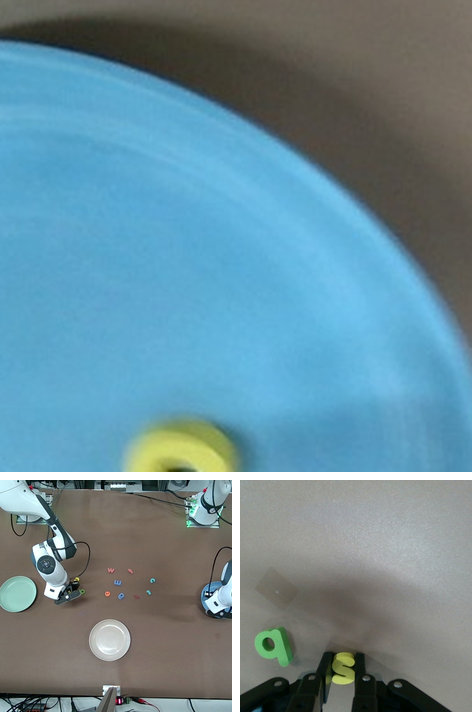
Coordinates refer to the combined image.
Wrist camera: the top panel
Question: What is the distance between the camera and the spot at <148, 121> in centimetres? Tell me briefly.
Answer: Its depth is about 17.3cm.

Question: What is the distance between the camera and the spot at <344, 240> in centimetres? Tell me briefly.
Answer: Its depth is about 17.2cm.

Question: What is the distance between the camera and the spot at <328, 304> in centimetres? Tell me briefly.
Answer: Its depth is about 18.6cm.

Question: What is the distance between the camera and the spot at <409, 295> in centimetres? Tell me briefly.
Answer: Its depth is about 16.6cm.

Question: What is the distance between the camera and the spot at <145, 157> in centimetres? Tell me briefly.
Answer: Its depth is about 18.0cm.

